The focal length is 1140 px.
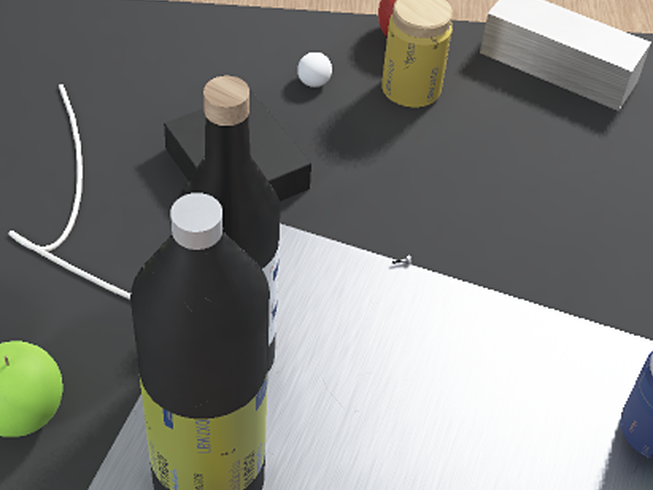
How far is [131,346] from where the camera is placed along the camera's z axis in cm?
97.4

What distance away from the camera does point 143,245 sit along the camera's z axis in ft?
3.427

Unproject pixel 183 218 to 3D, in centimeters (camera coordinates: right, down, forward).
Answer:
(-8.3, -1.5, 65.7)

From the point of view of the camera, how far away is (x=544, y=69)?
120.9 centimetres

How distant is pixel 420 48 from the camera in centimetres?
111.2

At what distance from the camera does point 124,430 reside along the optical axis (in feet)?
3.018

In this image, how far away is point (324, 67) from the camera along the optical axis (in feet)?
3.836

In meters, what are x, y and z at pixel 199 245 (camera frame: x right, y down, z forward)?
(-0.074, 0.000, 0.661)

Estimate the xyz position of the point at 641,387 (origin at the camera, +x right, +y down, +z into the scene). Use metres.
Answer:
(0.242, 0.109, 0.893)

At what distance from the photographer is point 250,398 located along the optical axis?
76.1 centimetres

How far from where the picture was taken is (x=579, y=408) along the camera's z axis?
3.143 feet

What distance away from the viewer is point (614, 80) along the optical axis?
1171 mm

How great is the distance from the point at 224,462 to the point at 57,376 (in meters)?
0.176
